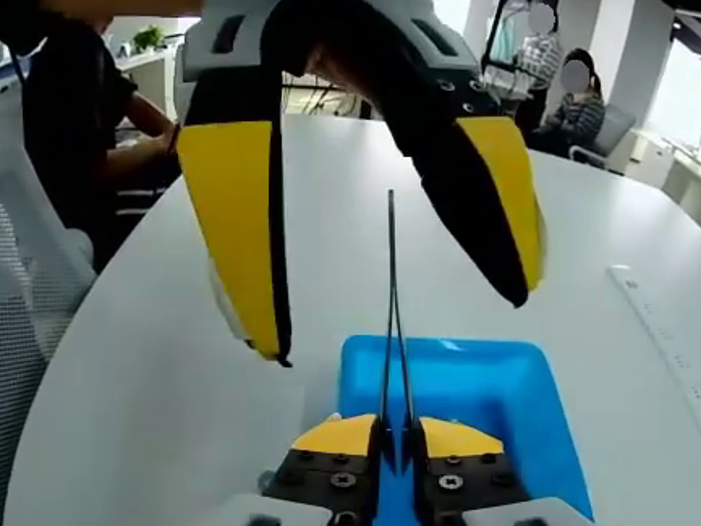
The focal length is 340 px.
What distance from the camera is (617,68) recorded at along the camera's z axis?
8.134ft

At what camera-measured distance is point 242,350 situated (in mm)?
230

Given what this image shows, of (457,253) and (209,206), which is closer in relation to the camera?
(209,206)

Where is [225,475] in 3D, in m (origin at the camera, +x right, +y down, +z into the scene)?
(-0.076, 0.119, 0.160)

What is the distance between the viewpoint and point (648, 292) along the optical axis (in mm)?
315

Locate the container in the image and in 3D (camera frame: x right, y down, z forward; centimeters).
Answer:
(520,394), at (10.6, 8.5, 18.7)

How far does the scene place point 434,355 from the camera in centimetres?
18.6

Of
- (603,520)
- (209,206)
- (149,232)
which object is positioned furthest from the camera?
(149,232)

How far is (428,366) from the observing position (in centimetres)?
19.1

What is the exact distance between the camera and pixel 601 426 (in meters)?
0.185

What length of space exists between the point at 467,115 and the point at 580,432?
23.4 centimetres

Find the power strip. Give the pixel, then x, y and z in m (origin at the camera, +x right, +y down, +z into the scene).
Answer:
(674, 345), at (0.356, 0.095, 0.245)

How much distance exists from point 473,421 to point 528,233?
165 millimetres

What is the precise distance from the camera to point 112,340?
0.218m

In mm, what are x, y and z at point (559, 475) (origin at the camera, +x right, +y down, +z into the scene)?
(105, 114, 129)

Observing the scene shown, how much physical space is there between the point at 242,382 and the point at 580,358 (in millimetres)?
270

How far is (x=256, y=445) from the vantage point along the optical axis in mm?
177

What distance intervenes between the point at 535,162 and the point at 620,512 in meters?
0.663

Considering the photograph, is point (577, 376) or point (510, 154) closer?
point (510, 154)

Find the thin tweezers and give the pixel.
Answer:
[394,259]
